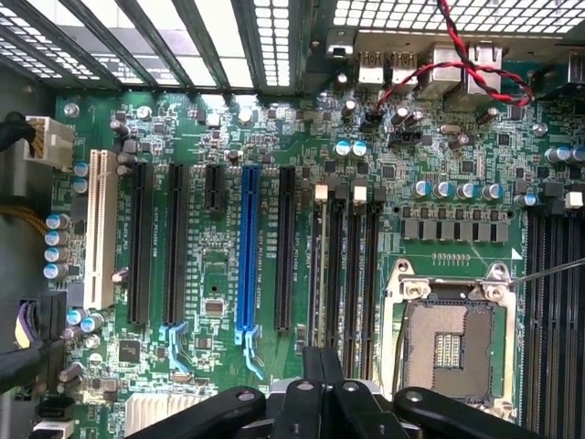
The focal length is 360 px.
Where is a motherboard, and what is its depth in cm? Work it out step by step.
Location: (234, 232)
Edges: (47, 266), (524, 260)
Apparent span = √((524 − 47)² + (266 − 260)²) = 477 px
Real span ≈ 26.9 cm
Depth = focal length × real span ÷ apparent span = 360 × 26.9 ÷ 477 = 20.3 cm
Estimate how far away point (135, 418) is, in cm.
19.7
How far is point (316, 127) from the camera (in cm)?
20.7
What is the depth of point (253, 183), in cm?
19.7
